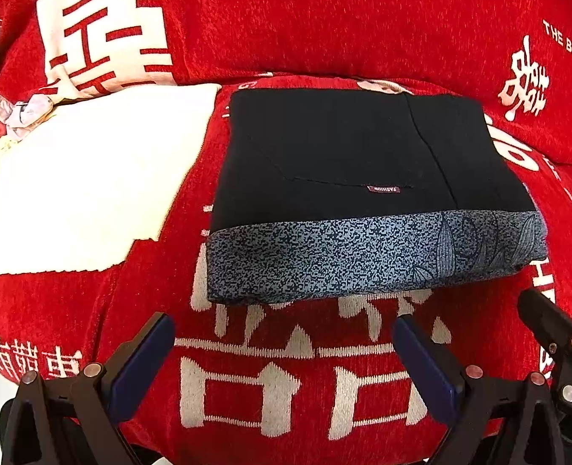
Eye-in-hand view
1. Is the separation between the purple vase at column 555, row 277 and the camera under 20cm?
No purple vase in view, so I can't say.
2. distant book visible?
No.
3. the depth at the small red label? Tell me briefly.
16.1cm or so.
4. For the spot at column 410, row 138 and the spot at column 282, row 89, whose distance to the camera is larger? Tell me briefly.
The spot at column 282, row 89 lies farther out.
